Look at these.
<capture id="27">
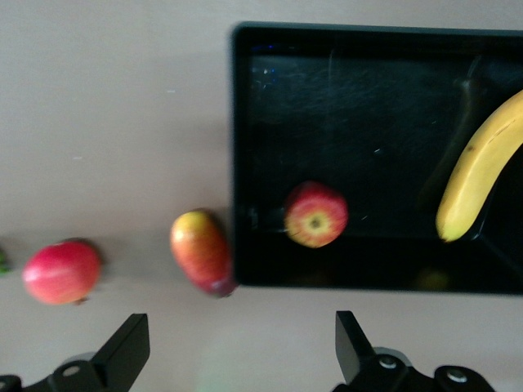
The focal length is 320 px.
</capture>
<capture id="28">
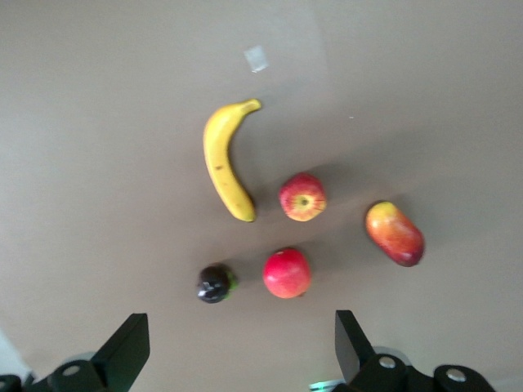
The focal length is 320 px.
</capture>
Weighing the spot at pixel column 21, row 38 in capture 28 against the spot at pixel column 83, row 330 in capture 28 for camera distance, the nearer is the spot at pixel column 21, row 38 in capture 28.
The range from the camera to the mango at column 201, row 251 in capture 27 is 14.7 inches.
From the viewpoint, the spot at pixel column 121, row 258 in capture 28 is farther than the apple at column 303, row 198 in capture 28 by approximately 5.1 inches.
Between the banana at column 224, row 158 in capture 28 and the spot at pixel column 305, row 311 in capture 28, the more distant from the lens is the spot at pixel column 305, row 311 in capture 28.
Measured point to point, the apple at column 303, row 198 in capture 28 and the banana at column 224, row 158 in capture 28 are 5.1 inches apart.
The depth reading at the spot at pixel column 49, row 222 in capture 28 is 22.2 inches.
